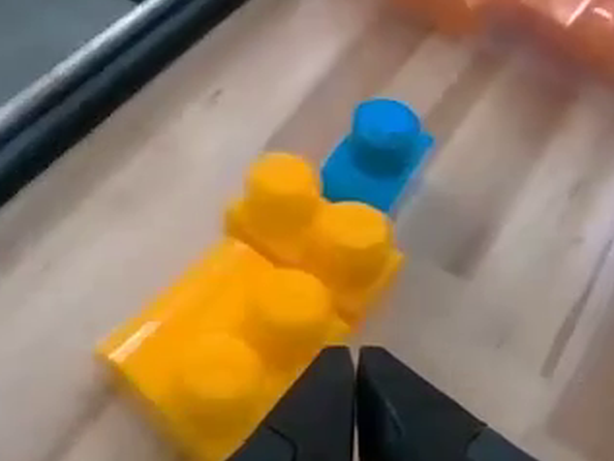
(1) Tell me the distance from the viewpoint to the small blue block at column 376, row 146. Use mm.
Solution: About 243 millimeters from the camera.
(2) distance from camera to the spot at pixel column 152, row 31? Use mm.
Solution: Around 325 millimeters.
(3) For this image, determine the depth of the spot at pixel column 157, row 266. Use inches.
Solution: Maybe 10.3 inches.
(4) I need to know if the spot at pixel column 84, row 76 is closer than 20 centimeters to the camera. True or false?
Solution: false
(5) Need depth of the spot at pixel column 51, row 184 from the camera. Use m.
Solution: It's 0.280 meters away.
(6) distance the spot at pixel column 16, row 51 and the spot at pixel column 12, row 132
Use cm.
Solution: 144.7 centimeters
